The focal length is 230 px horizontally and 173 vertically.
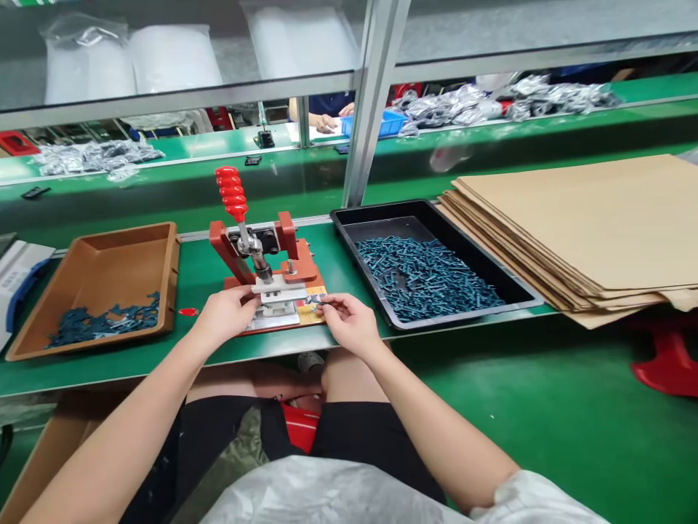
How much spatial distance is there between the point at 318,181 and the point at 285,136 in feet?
1.022

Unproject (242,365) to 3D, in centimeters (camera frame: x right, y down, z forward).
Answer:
(-27.5, 36.1, 54.7)

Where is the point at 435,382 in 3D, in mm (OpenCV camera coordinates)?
(362, 704, 1123)

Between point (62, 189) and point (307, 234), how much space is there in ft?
3.532

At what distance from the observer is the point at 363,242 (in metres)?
0.565

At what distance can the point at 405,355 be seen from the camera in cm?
115.5

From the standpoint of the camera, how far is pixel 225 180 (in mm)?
175

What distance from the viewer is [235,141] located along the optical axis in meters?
2.861

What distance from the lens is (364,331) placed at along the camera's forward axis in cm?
34.9

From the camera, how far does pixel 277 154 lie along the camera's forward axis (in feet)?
3.330

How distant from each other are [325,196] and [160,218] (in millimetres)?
818

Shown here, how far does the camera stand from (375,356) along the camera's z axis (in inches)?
13.44

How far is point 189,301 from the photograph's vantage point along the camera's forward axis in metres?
0.420

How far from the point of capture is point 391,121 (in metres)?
1.057

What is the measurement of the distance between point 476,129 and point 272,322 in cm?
143.5

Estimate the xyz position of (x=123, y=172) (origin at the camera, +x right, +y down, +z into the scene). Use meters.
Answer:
(-0.897, -0.482, 0.729)

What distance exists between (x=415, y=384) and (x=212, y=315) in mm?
307
